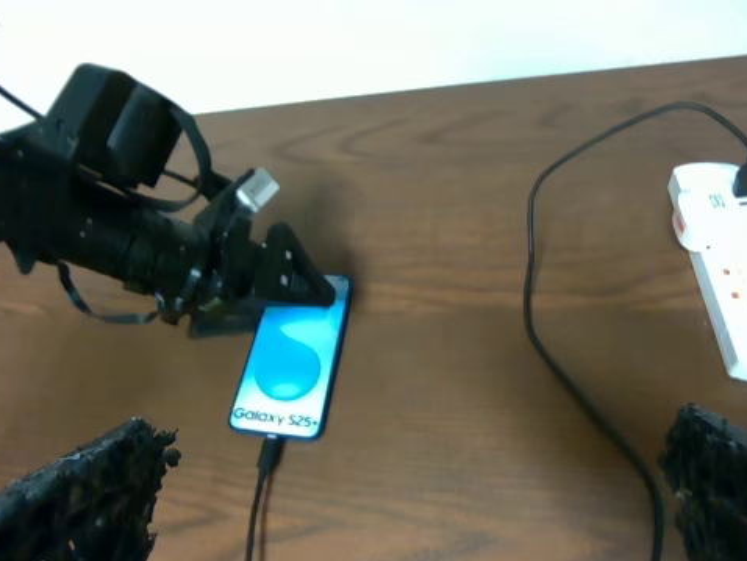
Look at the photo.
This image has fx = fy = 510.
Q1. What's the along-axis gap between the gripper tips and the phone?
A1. approx. 0.274 m

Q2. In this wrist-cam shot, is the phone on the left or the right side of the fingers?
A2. left

